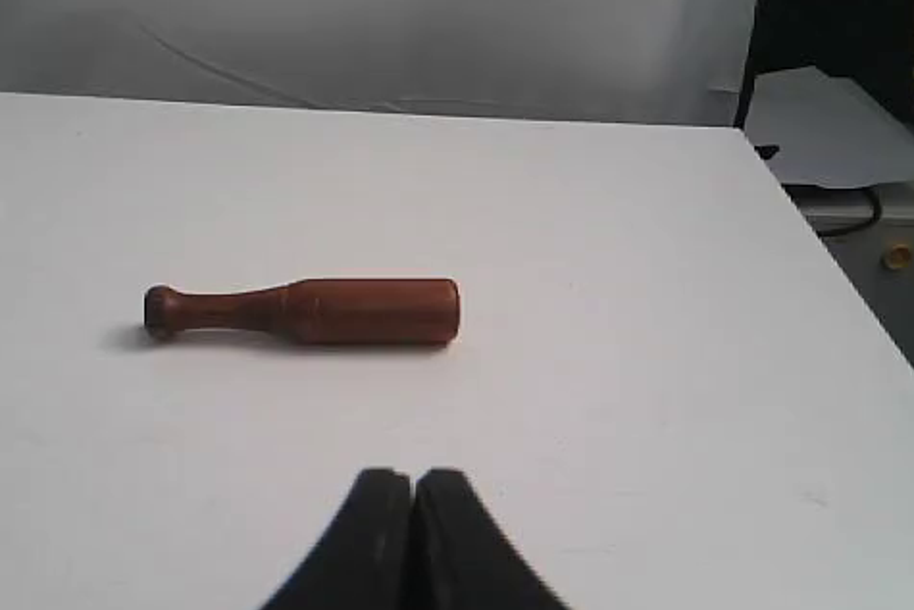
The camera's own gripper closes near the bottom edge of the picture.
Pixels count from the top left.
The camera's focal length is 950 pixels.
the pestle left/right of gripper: Left.
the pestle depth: 17 inches.
